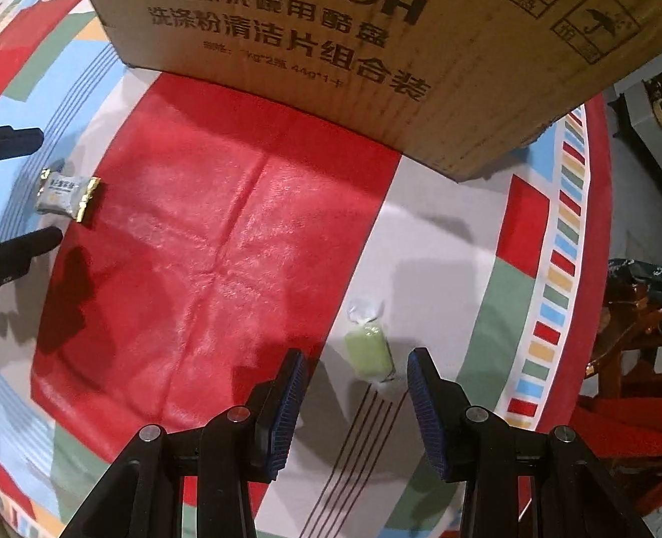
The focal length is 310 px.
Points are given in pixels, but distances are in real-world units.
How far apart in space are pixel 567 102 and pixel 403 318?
11.9cm

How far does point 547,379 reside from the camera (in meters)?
0.15

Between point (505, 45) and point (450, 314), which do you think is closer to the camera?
point (505, 45)

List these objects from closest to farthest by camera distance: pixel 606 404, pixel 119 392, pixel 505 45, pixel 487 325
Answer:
pixel 505 45, pixel 119 392, pixel 487 325, pixel 606 404

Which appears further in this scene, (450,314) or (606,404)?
(606,404)

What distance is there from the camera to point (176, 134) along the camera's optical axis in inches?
5.54

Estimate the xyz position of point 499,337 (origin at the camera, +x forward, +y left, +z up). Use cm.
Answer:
(15.2, -9.4, -3.9)

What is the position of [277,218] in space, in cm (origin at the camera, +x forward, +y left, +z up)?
(14.4, 2.5, 2.4)

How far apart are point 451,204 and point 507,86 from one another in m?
0.08

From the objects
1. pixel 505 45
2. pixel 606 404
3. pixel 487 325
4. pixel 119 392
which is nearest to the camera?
pixel 505 45

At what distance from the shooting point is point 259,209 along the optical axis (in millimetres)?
143

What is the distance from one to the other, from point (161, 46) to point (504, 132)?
17.4 cm

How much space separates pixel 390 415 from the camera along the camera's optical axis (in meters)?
0.14

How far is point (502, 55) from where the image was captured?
0.218 ft

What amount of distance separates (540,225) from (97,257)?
0.26 m

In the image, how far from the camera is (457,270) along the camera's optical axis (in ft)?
0.50

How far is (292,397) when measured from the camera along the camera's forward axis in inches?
3.83

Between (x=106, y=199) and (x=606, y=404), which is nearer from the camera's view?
(x=106, y=199)

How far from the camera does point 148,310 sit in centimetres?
13.0

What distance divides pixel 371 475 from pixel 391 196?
14.6cm

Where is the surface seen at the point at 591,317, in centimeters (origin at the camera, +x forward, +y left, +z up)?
(16.2, -18.6, -3.5)

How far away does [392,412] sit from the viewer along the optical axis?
14.0cm

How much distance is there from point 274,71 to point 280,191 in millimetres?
59
